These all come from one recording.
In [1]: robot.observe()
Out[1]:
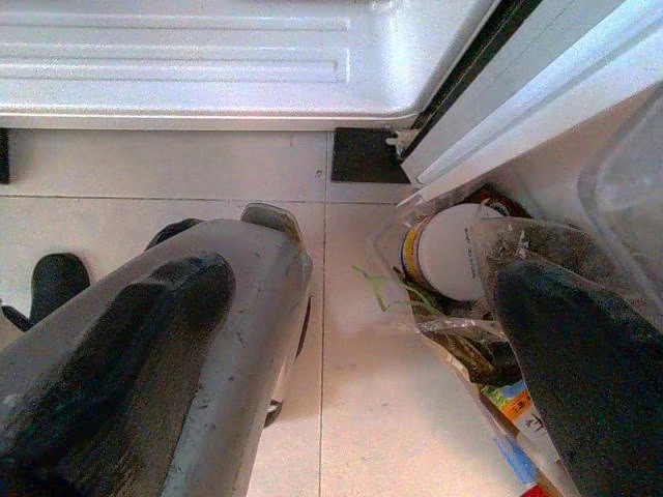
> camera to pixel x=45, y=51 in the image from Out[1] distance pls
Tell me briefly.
Roughly 0.454 m from the viewpoint.
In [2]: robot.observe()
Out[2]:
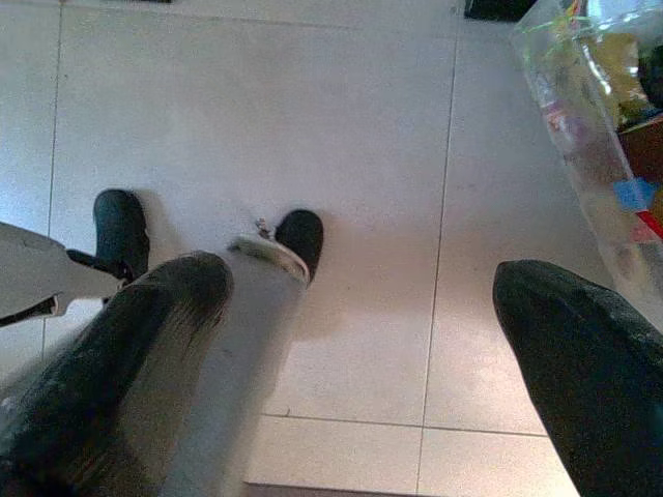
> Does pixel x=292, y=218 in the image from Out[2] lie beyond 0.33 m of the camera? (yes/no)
yes
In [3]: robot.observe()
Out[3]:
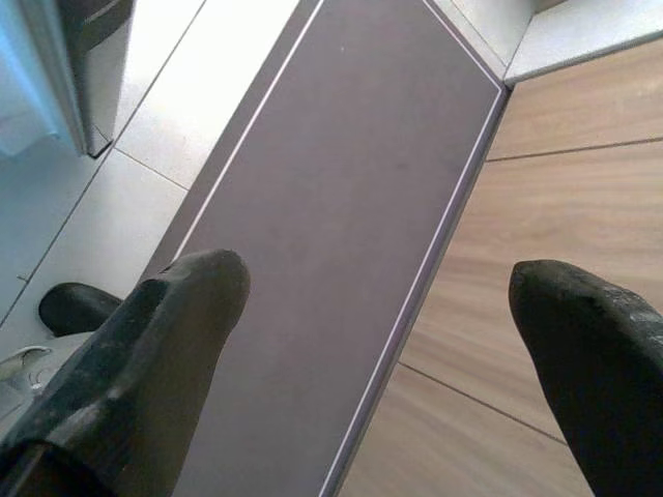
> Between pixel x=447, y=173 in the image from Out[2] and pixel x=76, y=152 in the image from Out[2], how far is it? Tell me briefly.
Looks like 0.548 m.
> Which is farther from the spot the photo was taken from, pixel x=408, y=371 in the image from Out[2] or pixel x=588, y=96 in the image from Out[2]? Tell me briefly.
I think pixel x=408, y=371 in the image from Out[2].
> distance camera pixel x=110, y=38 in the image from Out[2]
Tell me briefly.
0.608 m from the camera.
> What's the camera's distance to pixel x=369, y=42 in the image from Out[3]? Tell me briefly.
Pixel x=369, y=42 in the image from Out[3] sits about 0.782 m away.
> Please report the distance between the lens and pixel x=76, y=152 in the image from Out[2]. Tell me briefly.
It's about 0.621 m away.
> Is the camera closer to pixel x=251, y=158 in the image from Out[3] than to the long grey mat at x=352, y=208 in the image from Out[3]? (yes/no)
yes
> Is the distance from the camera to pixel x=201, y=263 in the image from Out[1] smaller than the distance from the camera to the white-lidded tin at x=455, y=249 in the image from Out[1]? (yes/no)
yes
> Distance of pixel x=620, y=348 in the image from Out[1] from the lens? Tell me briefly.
0.063 m, roughly.
